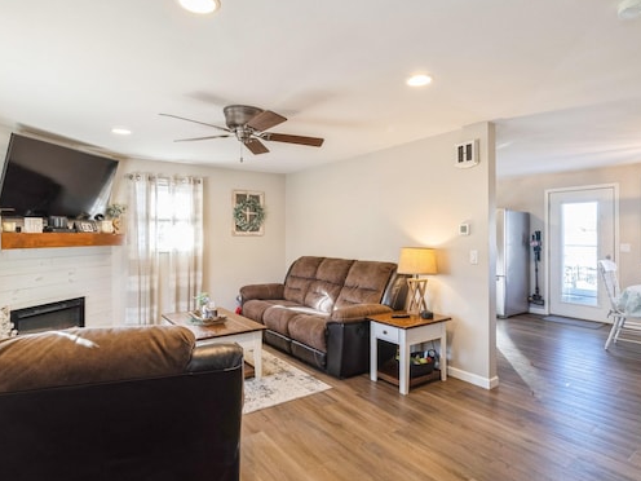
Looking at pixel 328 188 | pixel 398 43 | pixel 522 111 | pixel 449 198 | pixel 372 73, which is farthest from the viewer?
pixel 328 188

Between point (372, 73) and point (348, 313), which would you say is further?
point (348, 313)

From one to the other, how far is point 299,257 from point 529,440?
12.7 feet

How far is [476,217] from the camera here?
10.8 feet

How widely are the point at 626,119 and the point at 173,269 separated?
5229 millimetres

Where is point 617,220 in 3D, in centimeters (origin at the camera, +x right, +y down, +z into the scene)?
(432, -29, 525)

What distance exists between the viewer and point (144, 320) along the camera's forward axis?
474 centimetres

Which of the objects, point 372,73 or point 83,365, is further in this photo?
point 372,73

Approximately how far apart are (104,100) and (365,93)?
1.96 meters

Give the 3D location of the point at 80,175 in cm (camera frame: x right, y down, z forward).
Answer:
(-245, -67, 381)

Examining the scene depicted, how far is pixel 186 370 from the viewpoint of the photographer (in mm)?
1420

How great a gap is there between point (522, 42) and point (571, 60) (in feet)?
1.45

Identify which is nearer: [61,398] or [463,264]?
[61,398]

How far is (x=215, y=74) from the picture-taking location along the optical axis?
2.34 meters

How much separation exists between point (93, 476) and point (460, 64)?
2667mm

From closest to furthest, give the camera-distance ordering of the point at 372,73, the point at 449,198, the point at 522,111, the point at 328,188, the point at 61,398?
1. the point at 61,398
2. the point at 372,73
3. the point at 522,111
4. the point at 449,198
5. the point at 328,188

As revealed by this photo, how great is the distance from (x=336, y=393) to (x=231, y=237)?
320 centimetres

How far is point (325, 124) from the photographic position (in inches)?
133

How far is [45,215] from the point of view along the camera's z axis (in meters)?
3.68

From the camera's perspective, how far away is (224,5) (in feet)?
5.38

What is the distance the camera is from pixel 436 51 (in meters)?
2.01

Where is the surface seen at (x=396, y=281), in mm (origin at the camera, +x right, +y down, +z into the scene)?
(813, 436, 3897)

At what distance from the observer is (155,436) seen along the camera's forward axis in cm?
142
